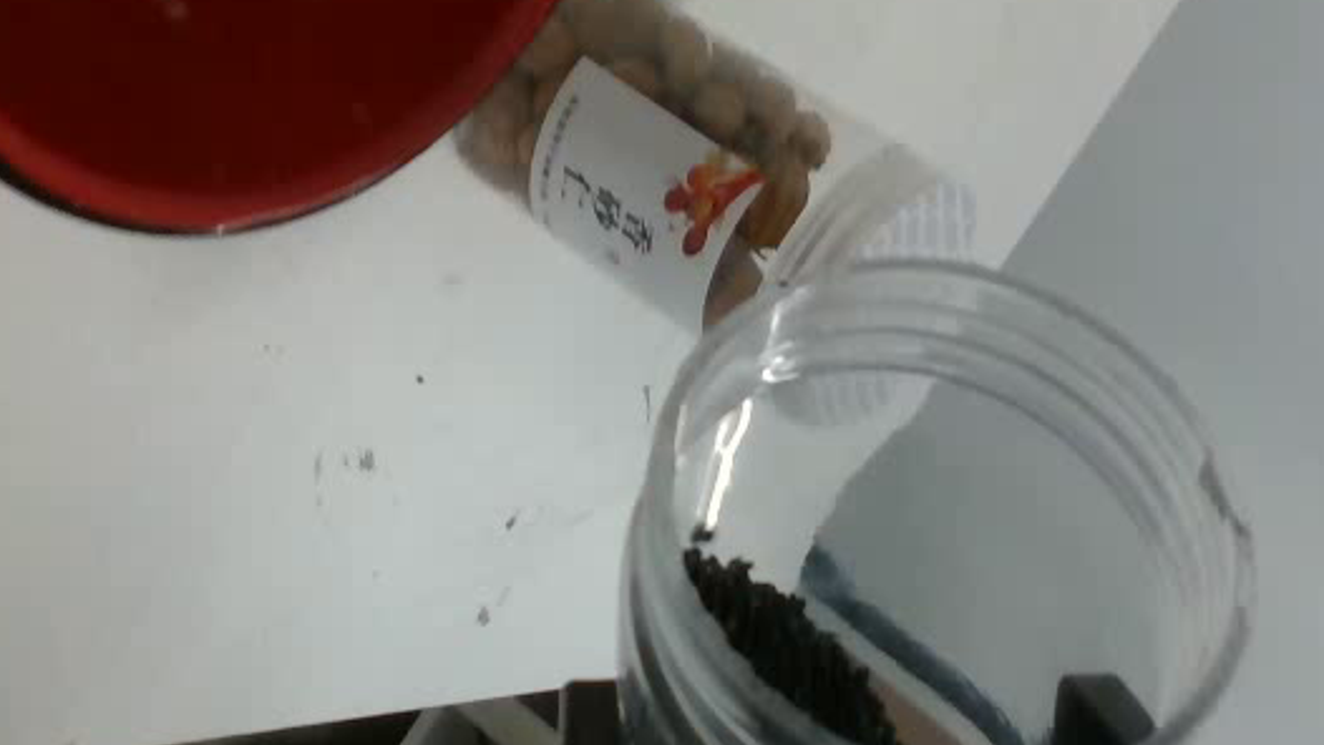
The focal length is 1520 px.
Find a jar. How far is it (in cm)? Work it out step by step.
Pixel: (668, 152)
Opposite edges: (646, 298), (781, 77)
Size in the image = √((781 − 646)² + (298 − 77)²) = 259 px
Physical size ≈ 6.0 cm
Distance = focal length × physical size ÷ size in the image = 1520 × 6.0 ÷ 259 = 35.2 cm
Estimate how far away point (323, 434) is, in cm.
43.3
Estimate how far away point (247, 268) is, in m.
0.37
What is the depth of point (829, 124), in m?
0.35
